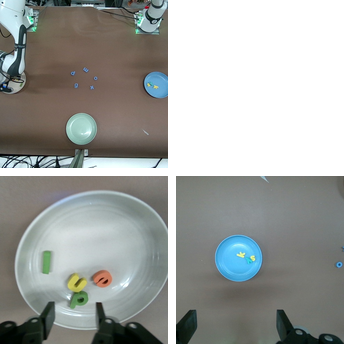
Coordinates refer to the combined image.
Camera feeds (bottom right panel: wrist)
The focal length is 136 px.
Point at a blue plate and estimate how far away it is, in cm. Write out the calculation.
Position in the image: (227, 267)
Opposite edges: (222, 241), (255, 275)
Apparent span = √((255 − 222)² + (275 − 241)²) = 47 px
Physical span ≈ 19.9 cm
Depth = focal length × physical span / apparent span = 136 × 19.9 / 47 = 57.6 cm
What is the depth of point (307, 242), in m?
0.582
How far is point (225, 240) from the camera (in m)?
0.560
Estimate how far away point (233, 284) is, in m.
0.610
